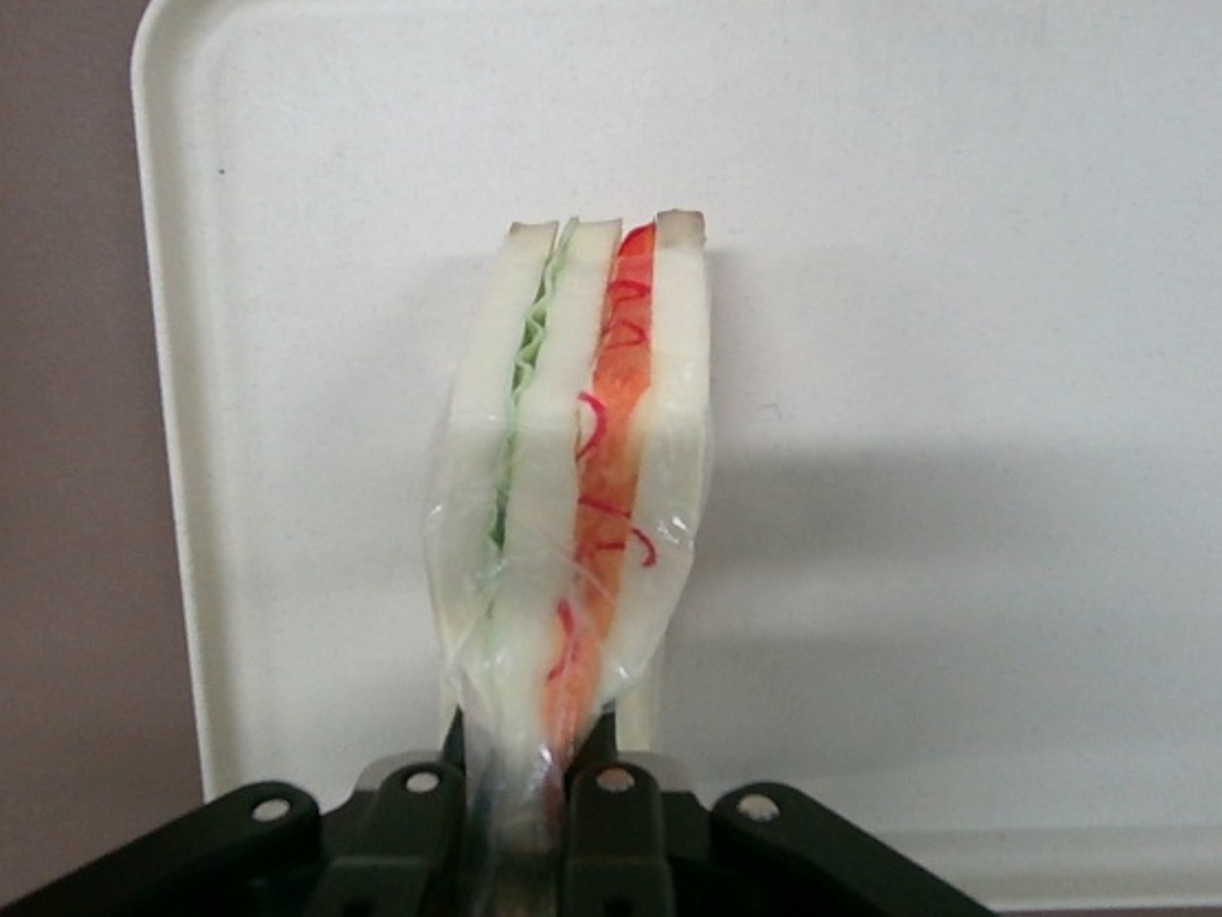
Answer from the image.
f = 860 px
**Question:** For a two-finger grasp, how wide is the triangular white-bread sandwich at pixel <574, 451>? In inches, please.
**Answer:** About 1.7 in, judging by the image.

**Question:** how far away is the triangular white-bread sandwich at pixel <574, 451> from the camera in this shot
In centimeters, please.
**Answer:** Roughly 14.0 cm.

